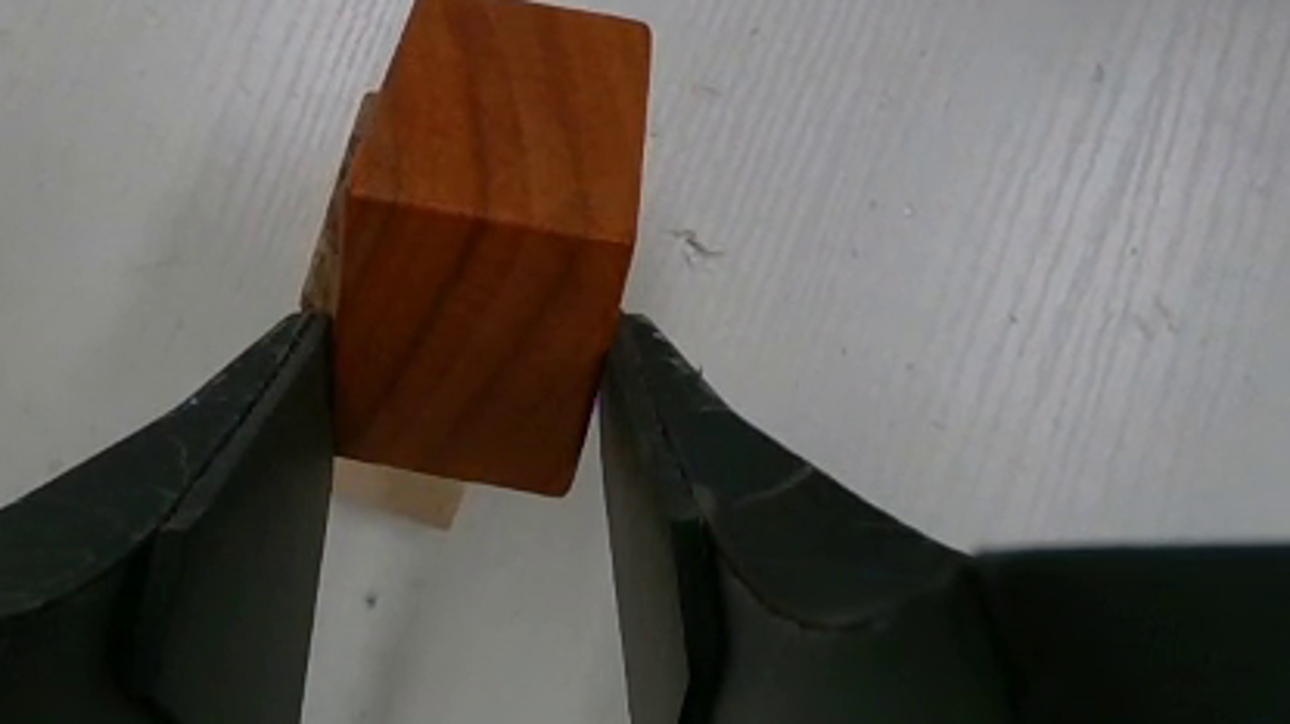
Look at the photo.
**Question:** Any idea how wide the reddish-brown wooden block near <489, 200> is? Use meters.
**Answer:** 0.030 meters, roughly.

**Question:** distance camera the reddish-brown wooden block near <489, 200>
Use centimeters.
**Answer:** The reddish-brown wooden block near <489, 200> sits about 12.4 centimeters away.

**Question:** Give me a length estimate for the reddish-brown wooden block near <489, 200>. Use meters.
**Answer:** Approximately 0.057 meters.

